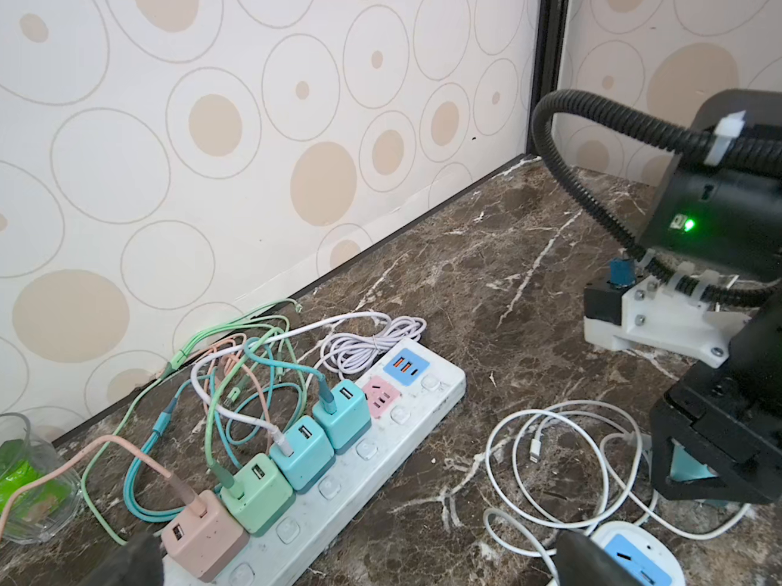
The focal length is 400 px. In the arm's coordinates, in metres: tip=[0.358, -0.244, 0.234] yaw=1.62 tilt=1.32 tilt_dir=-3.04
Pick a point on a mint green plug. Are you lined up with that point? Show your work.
Mint green plug: pixel (264, 488)
Spot straight below the gripper: below the image
Offset right in the image ≈ -0.098 m
Offset up in the image ≈ 0.102 m
Image right, in the arm's axes = (cos(yaw), sin(yaw)) = (cos(1.62), sin(1.62)) = (-0.049, 0.999)
Image up, in the arm's axes = (-sin(yaw), cos(yaw)) = (-0.999, -0.049)
Move = offset right * image right + offset up * image up = -0.098 * (-0.049, 0.999) + 0.102 * (-0.999, -0.049) = (-0.097, -0.103) m
Target = tip + move = (0.358, -0.244) + (-0.097, -0.103) = (0.261, -0.347) m
Distance to move = sqrt((-0.097)^2 + (-0.103)^2) = 0.141 m
Lined up (within 0.02 m)? 0.141 >= 0.02, so no
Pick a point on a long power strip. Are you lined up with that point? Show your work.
Long power strip: pixel (415, 386)
Spot straight below the gripper: below the image
Offset right in the image ≈ 0.014 m
Offset up in the image ≈ 0.205 m
Image right, in the arm's axes = (cos(yaw), sin(yaw)) = (cos(1.62), sin(1.62)) = (-0.049, 0.999)
Image up, in the arm's axes = (-sin(yaw), cos(yaw)) = (-0.999, -0.049)
Move = offset right * image right + offset up * image up = 0.014 * (-0.049, 0.999) + 0.205 * (-0.999, -0.049) = (-0.205, 0.004) m
Target = tip + move = (0.358, -0.244) + (-0.205, 0.004) = (0.153, -0.240) m
Distance to move = sqrt((-0.205)^2 + 0.004^2) = 0.205 m
Lined up (within 0.02 m)? 0.205 >= 0.02, so no
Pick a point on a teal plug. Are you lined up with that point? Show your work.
Teal plug: pixel (347, 421)
Spot straight below the gripper: below the image
Offset right in the image ≈ -0.041 m
Offset up in the image ≈ 0.152 m
Image right, in the arm's axes = (cos(yaw), sin(yaw)) = (cos(1.62), sin(1.62)) = (-0.049, 0.999)
Image up, in the arm's axes = (-sin(yaw), cos(yaw)) = (-0.999, -0.049)
Move = offset right * image right + offset up * image up = -0.041 * (-0.049, 0.999) + 0.152 * (-0.999, -0.049) = (-0.150, -0.048) m
Target = tip + move = (0.358, -0.244) + (-0.150, -0.048) = (0.208, -0.292) m
Distance to move = sqrt((-0.150)^2 + (-0.048)^2) = 0.157 m
Lined up (within 0.02 m)? 0.157 >= 0.02, so no
